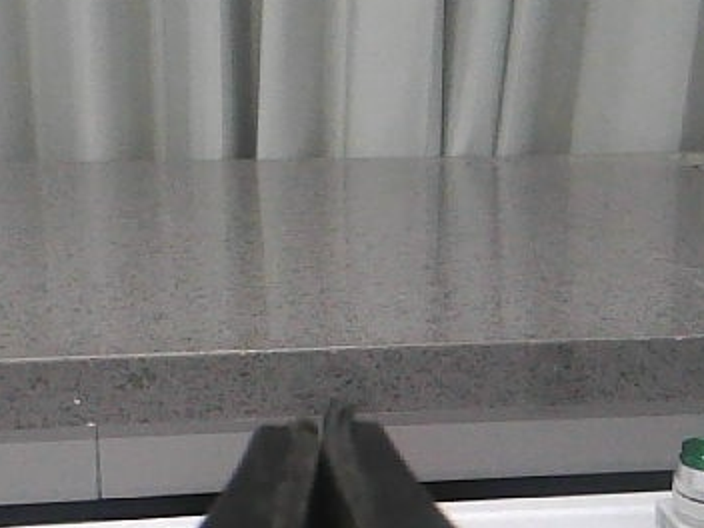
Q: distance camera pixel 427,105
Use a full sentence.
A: Pixel 427,105 sits 1.131 m from the camera.
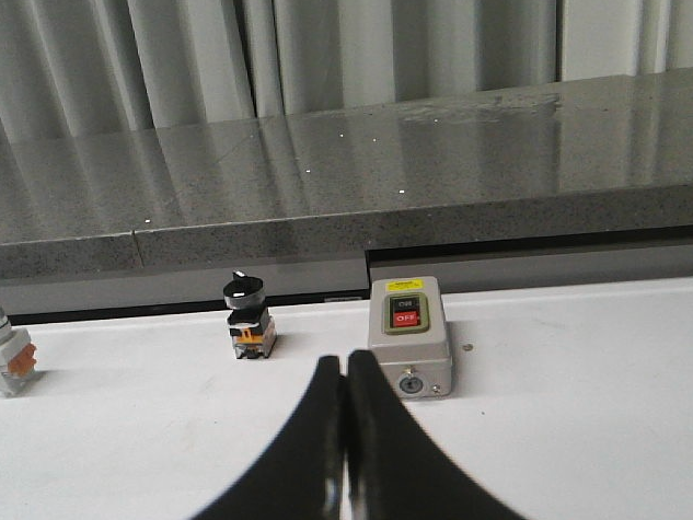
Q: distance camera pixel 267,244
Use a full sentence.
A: Pixel 267,244 sits 0.516 m from the camera.
